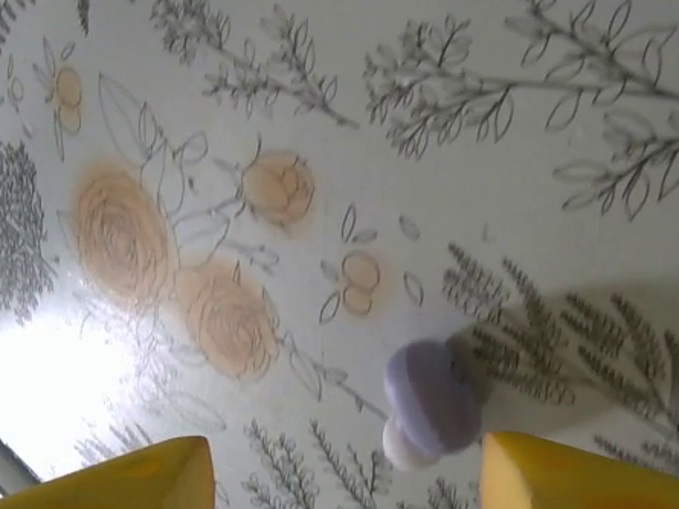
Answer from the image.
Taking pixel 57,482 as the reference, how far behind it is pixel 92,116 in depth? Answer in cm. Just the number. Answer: 8.1
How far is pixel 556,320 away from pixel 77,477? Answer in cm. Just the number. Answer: 7.8
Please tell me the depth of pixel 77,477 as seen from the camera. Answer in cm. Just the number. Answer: 7.7
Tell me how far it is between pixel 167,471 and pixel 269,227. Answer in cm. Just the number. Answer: 6.5
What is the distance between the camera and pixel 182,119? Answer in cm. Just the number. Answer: 13.9
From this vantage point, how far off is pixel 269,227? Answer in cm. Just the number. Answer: 13.3
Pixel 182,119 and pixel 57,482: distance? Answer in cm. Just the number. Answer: 8.8
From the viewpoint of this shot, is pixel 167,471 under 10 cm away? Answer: Yep
